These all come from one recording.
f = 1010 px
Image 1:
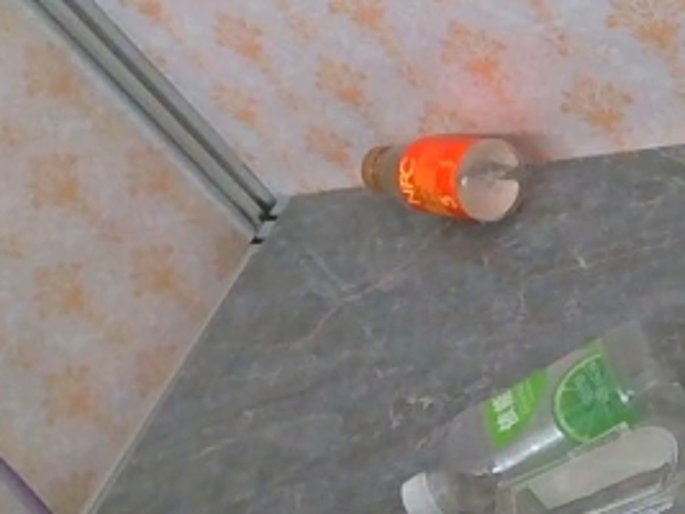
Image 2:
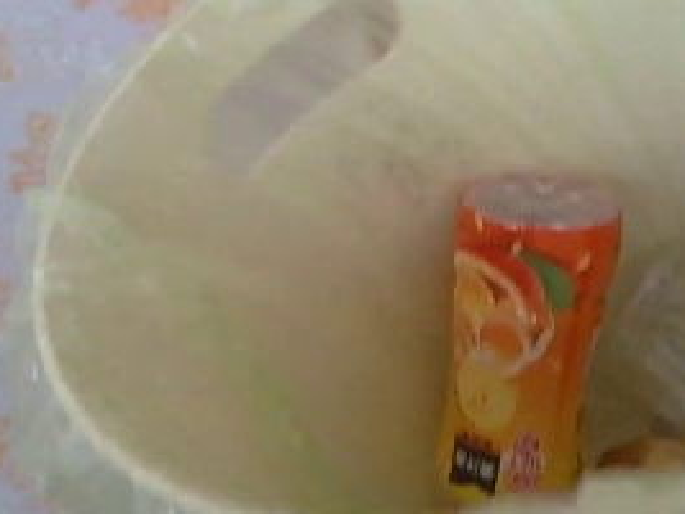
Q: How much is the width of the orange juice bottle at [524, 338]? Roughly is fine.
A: 5 centimeters
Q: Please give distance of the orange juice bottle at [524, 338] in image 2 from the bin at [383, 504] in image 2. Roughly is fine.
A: 9 centimeters
